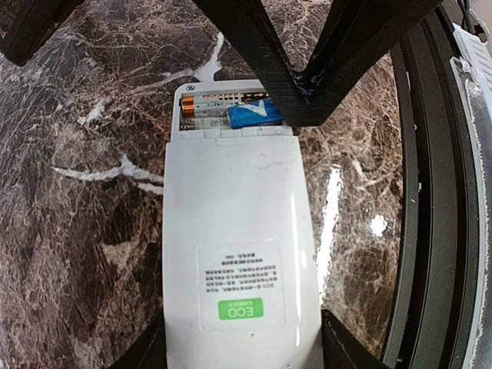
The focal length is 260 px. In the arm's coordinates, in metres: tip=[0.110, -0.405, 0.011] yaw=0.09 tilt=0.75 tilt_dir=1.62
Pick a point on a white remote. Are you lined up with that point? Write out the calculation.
White remote: at (235, 261)
Going straight down, the gripper lands at: (245, 325)
Gap right in the image ≈ -0.004 m
Gap up in the image ≈ 0.025 m
Image right, in the arm's axes = (cos(yaw), sin(yaw)) = (cos(0.09), sin(0.09)) = (0.996, 0.090)
Image up, in the arm's axes = (-sin(yaw), cos(yaw)) = (-0.090, 0.996)
Move = gap right × image right + gap up × image up = -0.004 × (0.996, 0.090) + 0.025 × (-0.090, 0.996) = (-0.006, 0.025) m
Target = tip + move = (0.110, -0.405) + (-0.006, 0.025) = (0.104, -0.380) m
Length of the move = √((-0.006)² + 0.025²) = 0.026 m
Lined up (within 0.02 m)? 0.026 ≥ 0.02, so no
